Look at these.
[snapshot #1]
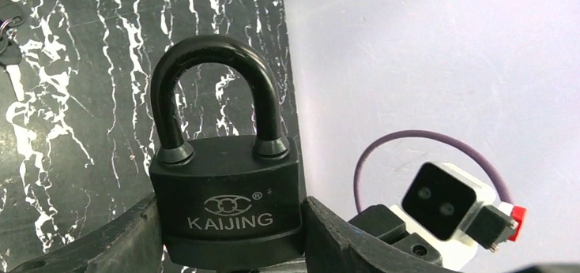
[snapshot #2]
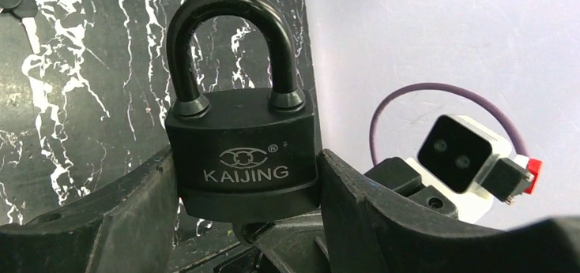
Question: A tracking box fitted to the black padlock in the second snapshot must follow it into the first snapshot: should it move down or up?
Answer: Down

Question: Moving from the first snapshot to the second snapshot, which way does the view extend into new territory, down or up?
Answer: Down

